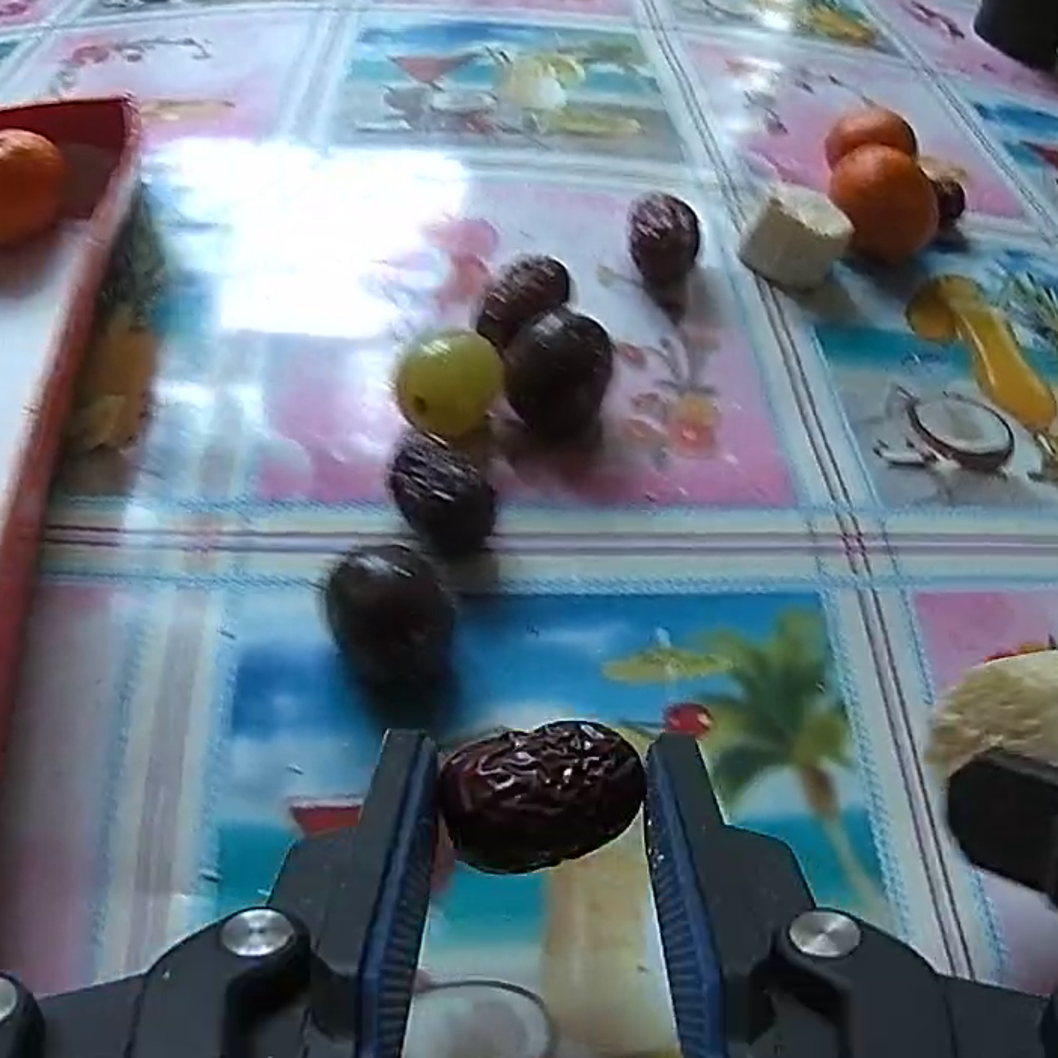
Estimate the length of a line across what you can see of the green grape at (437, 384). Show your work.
Physical span ≈ 2.4 cm
Edge pixels: (395, 384), (501, 384)
Span in the image = 501 − 395 = 106 px
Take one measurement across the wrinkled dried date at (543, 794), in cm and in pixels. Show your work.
Physical span ≈ 1.7 cm
Edge pixels: (532, 731), (555, 863)
Span in the image = √((555 − 532)² + (863 − 731)²) = 134 px
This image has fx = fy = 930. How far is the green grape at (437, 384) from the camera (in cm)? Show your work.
Distance = focal length × physical span / span in the image = 930 × 2.4 / 106 = 21.1 cm
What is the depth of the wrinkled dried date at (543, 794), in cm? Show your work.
Distance = focal length × physical span / span in the image = 930 × 1.7 / 134 = 11.8 cm
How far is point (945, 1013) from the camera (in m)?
0.066
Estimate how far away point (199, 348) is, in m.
0.222
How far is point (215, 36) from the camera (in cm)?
34.4
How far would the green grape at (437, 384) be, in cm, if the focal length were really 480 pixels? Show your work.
Distance = focal length × physical span / span in the image = 480 × 2.4 / 106 = 10.9 cm
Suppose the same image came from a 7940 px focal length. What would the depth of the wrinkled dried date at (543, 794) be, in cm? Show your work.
Distance = focal length × physical span / span in the image = 7940 × 1.7 / 134 = 100.7 cm
